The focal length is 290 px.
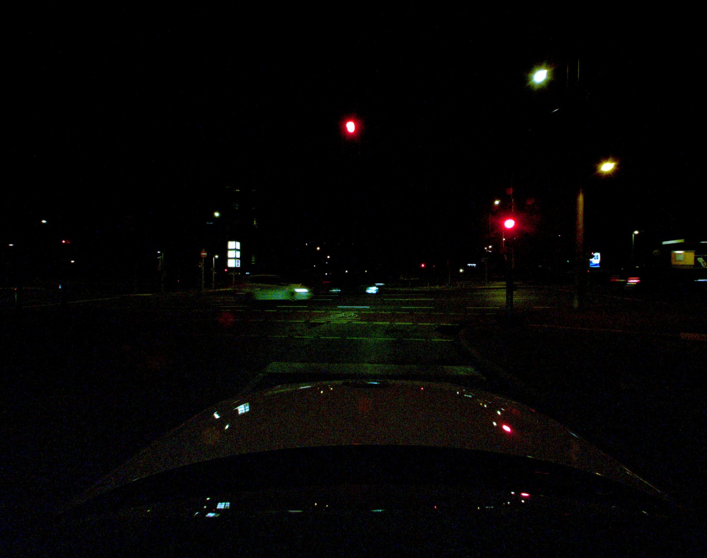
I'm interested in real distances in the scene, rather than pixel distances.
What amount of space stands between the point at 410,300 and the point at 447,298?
2373mm

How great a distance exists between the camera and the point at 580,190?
11.0 m

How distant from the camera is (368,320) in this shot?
31.4ft

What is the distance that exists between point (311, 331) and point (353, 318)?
2336mm

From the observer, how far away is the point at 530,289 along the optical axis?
20.7 metres

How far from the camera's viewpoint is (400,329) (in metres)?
7.98

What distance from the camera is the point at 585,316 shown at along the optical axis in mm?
8807

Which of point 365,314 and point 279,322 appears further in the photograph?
point 365,314

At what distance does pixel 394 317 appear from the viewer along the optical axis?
33.2 feet

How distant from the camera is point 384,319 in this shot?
31.9 ft

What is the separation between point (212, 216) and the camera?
6061 cm

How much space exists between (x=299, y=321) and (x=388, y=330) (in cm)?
305

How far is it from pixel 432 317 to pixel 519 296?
32.3 feet

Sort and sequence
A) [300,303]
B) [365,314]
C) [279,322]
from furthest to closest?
[300,303], [365,314], [279,322]

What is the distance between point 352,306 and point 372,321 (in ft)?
14.1

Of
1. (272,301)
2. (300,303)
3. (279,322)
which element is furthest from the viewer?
(272,301)

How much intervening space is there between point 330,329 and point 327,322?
128 centimetres

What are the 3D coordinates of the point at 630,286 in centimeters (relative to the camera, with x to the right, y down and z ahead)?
(1678, 45, 1694)

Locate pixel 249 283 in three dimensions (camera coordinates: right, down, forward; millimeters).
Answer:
(-5747, 268, 15928)

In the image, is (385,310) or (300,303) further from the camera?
(300,303)

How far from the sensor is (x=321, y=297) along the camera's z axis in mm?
18593

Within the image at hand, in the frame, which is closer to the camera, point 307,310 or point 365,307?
point 307,310

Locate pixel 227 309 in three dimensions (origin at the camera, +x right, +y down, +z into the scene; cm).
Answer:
(-569, 134, 1303)
